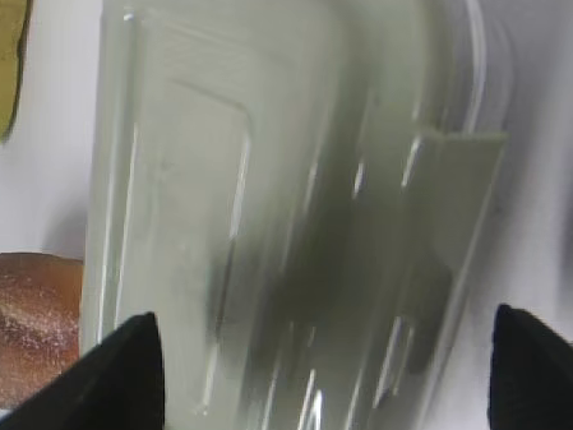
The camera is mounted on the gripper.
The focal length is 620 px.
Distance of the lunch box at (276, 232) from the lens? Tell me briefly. 0.113 m, roughly.
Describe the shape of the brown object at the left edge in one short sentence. The part in view is rounded, with a curved outline.
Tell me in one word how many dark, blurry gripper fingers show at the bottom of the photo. Two
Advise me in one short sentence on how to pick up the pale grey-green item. Grip it gently across its narrower sides and keep it level.
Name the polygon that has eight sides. An octagon
